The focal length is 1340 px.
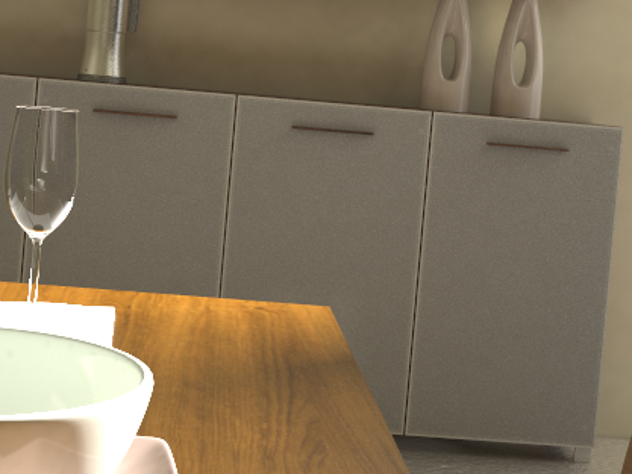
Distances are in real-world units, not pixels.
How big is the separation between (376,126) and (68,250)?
970 millimetres

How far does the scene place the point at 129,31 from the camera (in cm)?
395

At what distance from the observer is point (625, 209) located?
14.4ft

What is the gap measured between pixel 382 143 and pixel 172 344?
2605 mm

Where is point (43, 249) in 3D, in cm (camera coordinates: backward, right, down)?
(-392, -79, 3)

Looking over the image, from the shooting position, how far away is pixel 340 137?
395cm

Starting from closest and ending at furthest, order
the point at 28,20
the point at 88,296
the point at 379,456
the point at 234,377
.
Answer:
the point at 379,456 → the point at 234,377 → the point at 88,296 → the point at 28,20

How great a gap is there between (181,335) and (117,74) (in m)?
2.65

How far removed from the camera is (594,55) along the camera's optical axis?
432 centimetres

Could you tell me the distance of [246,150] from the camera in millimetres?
3932

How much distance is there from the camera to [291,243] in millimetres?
3974

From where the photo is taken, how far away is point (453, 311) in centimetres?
404

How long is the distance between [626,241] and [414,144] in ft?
2.91

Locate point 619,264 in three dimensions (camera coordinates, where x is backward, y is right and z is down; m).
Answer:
(-4.41, 0.98, 0.09)

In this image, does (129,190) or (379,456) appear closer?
(379,456)

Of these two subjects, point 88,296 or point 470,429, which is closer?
point 88,296

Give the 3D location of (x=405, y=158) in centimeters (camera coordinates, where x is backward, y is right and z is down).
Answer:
(-397, 26, -23)

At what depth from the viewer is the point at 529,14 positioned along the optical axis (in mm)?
4091

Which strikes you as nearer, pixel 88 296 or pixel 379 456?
pixel 379 456

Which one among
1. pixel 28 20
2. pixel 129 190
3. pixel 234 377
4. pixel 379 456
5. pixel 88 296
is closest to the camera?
pixel 379 456

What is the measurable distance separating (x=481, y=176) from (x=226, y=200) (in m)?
0.76

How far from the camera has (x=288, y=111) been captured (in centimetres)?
393

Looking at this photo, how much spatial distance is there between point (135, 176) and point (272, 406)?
2794 mm
